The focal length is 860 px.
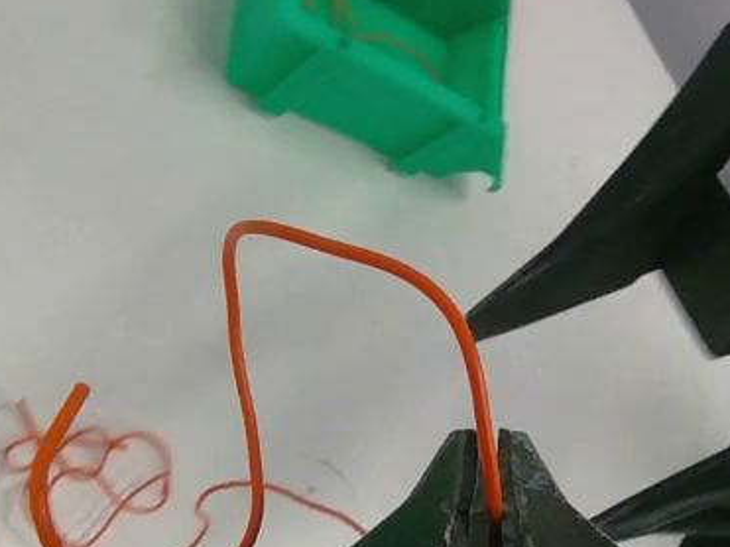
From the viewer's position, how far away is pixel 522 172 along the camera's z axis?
0.583 meters

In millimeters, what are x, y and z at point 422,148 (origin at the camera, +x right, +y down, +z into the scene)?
(34, -70, 494)

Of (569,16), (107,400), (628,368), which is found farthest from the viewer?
(569,16)

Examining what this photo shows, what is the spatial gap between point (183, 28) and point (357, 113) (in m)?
0.095

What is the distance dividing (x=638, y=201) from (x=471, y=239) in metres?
0.296

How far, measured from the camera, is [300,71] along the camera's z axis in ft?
1.431

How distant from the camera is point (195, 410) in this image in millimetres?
411

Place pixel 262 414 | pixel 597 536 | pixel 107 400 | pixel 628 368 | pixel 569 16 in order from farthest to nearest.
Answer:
pixel 569 16 > pixel 628 368 > pixel 262 414 > pixel 107 400 > pixel 597 536

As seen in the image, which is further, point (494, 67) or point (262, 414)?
point (494, 67)

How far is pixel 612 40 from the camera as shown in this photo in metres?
0.688

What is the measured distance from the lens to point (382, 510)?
45.0 cm

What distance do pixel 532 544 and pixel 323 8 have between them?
0.466 m

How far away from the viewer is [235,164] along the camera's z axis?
0.459 meters

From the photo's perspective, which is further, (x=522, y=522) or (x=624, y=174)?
(x=624, y=174)

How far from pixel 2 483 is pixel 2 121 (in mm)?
154

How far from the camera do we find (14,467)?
0.363m

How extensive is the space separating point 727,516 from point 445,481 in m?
0.161

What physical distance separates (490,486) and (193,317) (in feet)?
1.072

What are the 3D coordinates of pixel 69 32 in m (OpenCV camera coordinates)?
(-0.133, -0.110, 0.430)

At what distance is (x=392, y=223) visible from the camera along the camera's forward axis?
1.663 feet

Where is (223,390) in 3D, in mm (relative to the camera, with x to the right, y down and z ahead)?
(-66, 56, 421)

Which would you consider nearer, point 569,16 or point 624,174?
point 624,174

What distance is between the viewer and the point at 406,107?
459 mm
